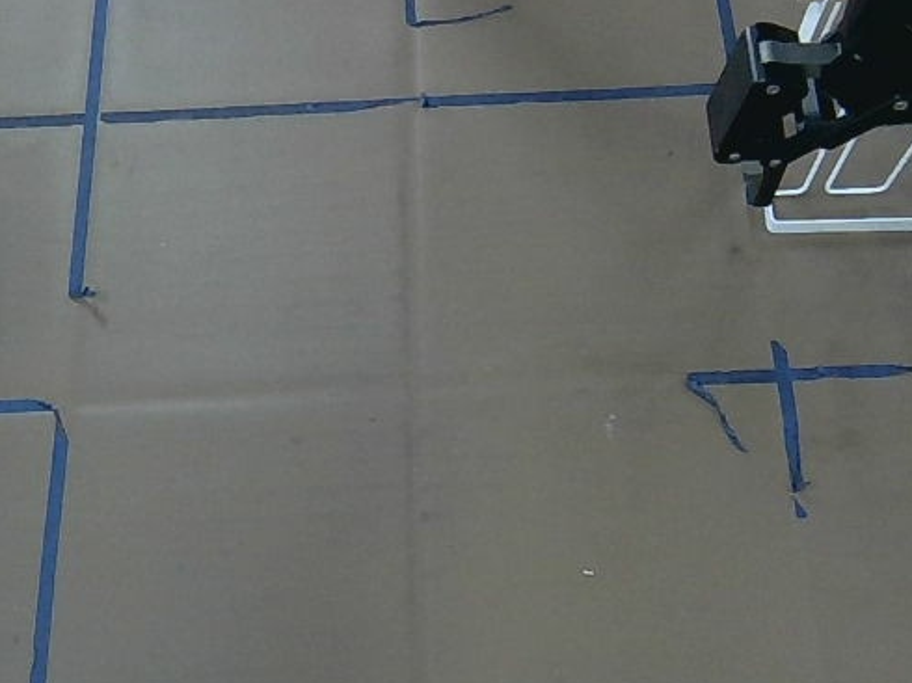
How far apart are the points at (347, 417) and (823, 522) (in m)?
0.317
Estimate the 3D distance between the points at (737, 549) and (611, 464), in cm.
9.7
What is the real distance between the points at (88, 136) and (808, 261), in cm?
53.8
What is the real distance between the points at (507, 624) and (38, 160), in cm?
49.9
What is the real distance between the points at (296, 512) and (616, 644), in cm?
22.2
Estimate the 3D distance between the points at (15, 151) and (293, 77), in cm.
21.8
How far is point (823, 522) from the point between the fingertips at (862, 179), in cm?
31.4
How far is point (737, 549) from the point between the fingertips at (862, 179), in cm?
31.4
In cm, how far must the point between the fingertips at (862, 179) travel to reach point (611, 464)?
31.5
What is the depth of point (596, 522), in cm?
84.0
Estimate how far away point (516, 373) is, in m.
0.885
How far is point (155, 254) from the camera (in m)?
0.943
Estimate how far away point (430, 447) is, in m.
0.866
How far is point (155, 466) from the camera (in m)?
0.872
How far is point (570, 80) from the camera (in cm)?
98.5
